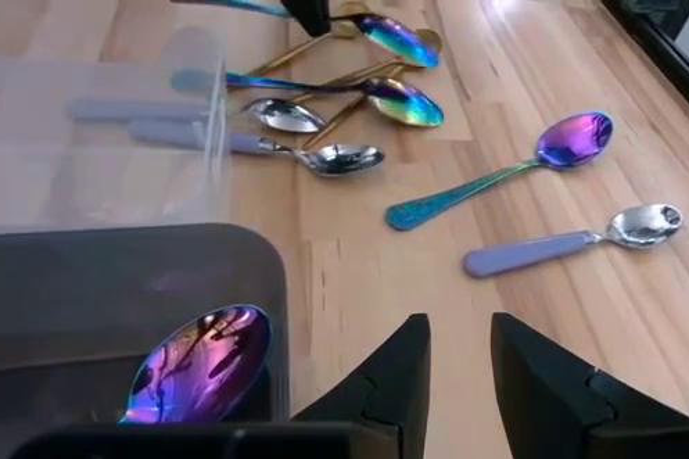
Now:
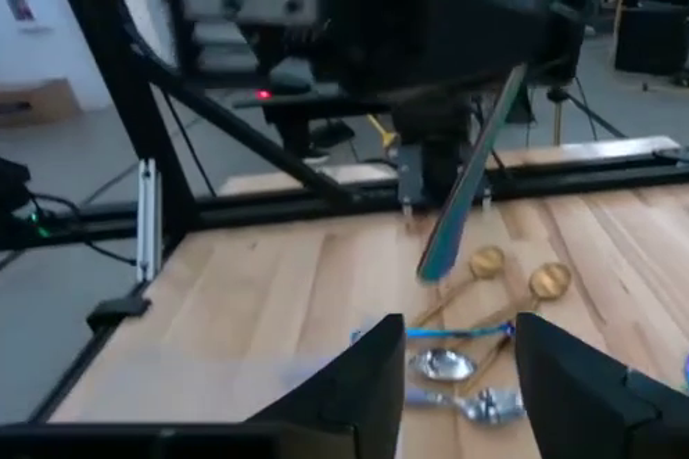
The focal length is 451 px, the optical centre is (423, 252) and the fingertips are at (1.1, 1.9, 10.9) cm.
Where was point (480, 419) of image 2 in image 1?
[322, 173]
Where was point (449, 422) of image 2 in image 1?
[288, 173]
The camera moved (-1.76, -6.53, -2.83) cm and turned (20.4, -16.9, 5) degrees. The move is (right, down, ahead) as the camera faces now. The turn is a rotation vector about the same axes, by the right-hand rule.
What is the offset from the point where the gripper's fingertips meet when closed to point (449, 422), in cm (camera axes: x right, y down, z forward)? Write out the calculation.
In image 1: (288, 173)
Lens distortion: small
Corrected for the turn = (288, 173) rotated by (-20.4, 16.9, -5) degrees = (427, 342)
Parallax in y = 342 − 422 = -80 px
Pixels from centre = 342 − 252 = 90 px
Depth = (focal length × move down − pixels from centre × move ahead) / parallax = (451 × (-6.53) − 90 × (-2.83)) / (-80) = (-2945.03 − (-254.7)) / (-80) = -2690.33 / (-80) = 33.6 cm
Right of the camera = (x − centre x) × depth / focal length = (449 − 423) × 33.6 / 451 = 1.9 cm
Down from the camera = (y − centre y) × depth / focal length = (422 − 252) × 33.6 / 451 = 12.7 cm
Offset = (right, down, depth) − fingertips = (1.9, 12.7, 33.6) − (1.1, 1.9, 10.9) = (0.8, 10.8, 22.7) cm
Would closing now pinch that exact spot? no
